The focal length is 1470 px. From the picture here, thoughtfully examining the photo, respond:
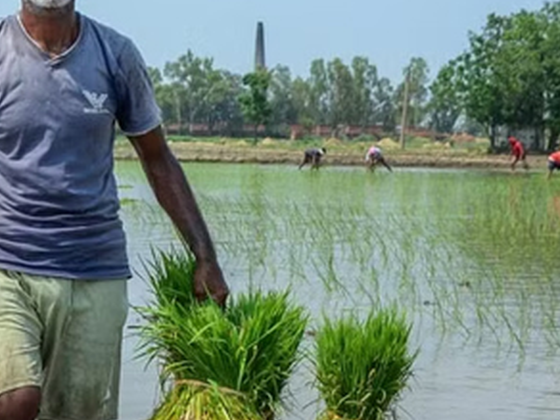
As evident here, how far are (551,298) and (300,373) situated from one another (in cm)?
333

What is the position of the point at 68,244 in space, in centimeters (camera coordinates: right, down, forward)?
(-57, 9, 394)

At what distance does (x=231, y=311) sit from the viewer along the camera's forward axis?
427 cm

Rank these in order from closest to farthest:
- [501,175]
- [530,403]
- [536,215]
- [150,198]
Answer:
[530,403] → [536,215] → [150,198] → [501,175]

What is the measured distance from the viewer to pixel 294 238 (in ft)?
48.1

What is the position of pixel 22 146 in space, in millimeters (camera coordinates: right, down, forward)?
(-694, -170, 3922)

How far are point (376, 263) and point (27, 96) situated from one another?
27.8ft

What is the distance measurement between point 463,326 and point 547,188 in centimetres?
2110

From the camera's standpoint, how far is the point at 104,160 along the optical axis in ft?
13.2

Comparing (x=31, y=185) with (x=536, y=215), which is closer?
(x=31, y=185)

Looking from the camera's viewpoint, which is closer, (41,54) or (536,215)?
(41,54)

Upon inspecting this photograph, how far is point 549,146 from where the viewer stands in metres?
65.9

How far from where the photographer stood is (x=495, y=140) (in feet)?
223

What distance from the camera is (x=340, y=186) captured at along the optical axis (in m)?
29.2

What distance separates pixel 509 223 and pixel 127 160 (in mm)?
27903

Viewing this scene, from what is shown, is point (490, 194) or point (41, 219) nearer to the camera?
point (41, 219)

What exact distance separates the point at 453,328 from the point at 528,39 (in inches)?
2241

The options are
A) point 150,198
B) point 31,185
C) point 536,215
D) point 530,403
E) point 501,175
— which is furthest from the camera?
point 501,175

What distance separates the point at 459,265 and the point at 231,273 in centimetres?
207

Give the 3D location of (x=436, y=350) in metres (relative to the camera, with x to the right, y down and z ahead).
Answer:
(0.83, 0.75, 7.88)

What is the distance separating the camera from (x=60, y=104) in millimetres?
3909

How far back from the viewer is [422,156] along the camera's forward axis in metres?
53.9

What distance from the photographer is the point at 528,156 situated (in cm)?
5999
